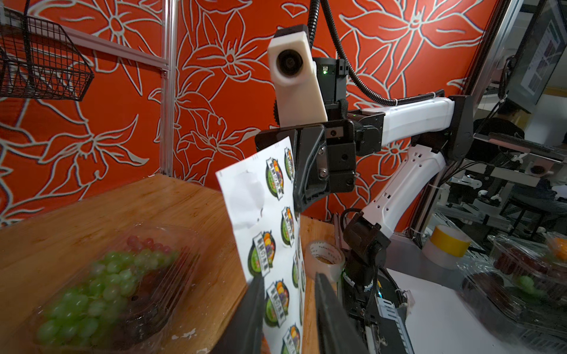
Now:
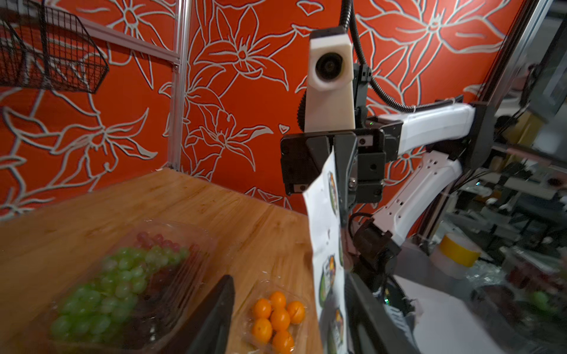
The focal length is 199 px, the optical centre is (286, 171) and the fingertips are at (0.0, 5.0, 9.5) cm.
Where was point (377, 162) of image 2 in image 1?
[347, 152]
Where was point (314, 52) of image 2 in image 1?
[273, 50]
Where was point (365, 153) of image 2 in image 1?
[336, 144]
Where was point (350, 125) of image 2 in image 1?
[321, 118]
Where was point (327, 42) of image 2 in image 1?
[284, 40]
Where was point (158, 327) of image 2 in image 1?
[146, 326]
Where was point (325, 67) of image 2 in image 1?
[286, 64]
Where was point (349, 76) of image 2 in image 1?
[309, 71]
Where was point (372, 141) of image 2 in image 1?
[343, 132]
